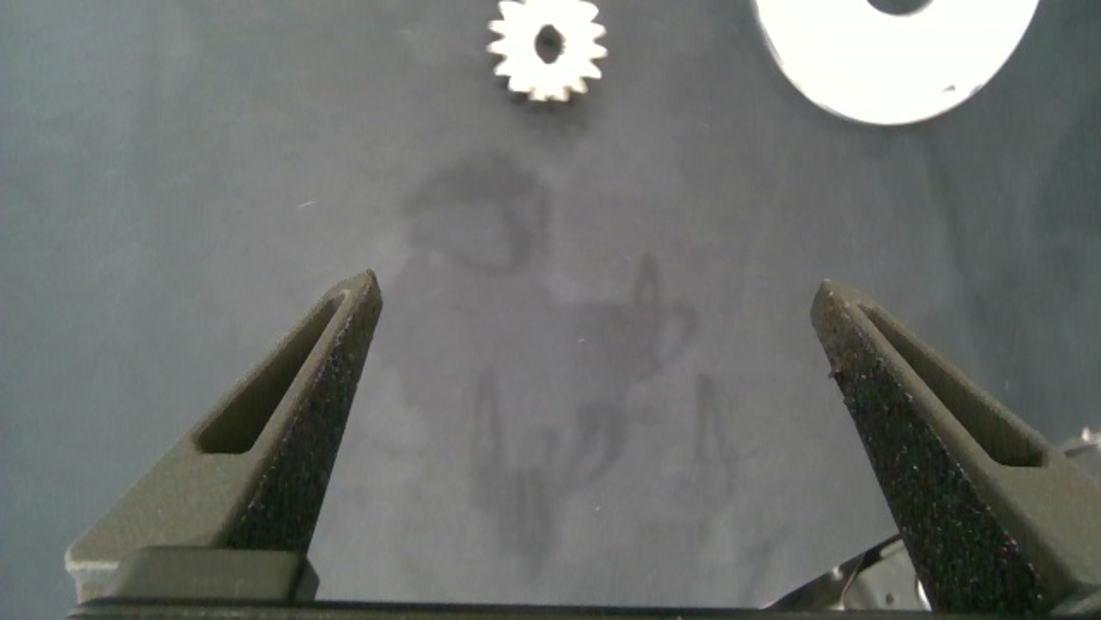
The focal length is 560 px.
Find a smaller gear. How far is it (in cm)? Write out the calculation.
Position in the image: (541, 78)
Endpoints: (489, 50), (606, 50)
Apparent span = 606 - 489 = 117 px
Actual span: about 4.5 cm
Distance = focal length * actual span / apparent span = 560 * 4.5 / 117 = 21.5 cm
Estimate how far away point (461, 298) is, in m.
0.255
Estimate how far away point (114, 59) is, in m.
0.215
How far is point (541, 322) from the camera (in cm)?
26.3
